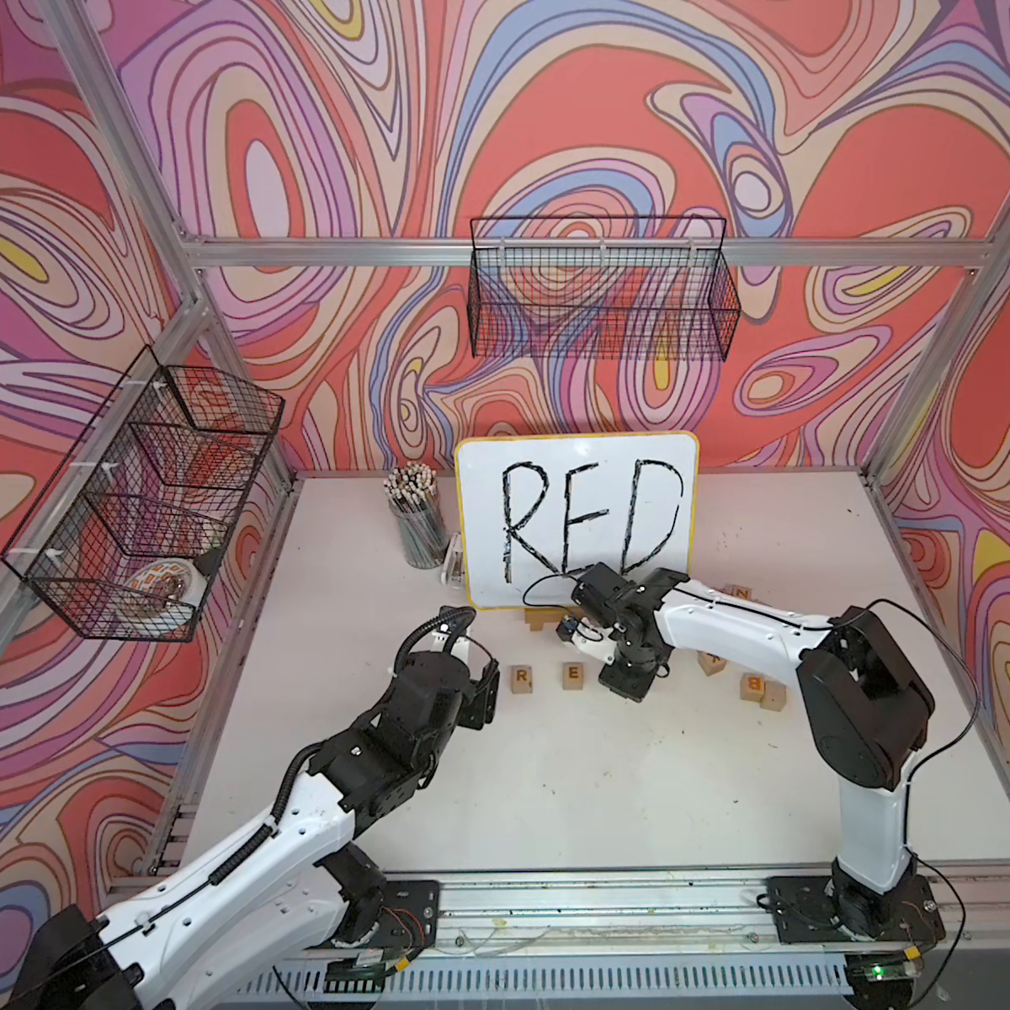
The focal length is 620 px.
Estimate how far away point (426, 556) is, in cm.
105.6
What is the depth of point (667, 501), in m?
0.906
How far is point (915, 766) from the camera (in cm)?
54.2
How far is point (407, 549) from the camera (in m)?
1.049
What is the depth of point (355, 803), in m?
0.535
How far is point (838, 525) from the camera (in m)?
1.139
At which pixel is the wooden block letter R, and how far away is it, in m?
(522, 679), 0.918 m
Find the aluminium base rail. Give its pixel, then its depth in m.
(390, 938), 0.729 m
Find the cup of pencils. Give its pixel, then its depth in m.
(412, 491), 0.947 m
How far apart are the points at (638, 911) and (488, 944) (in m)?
0.186
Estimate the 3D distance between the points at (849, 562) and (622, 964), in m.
0.740
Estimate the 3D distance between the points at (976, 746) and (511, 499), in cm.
75.8
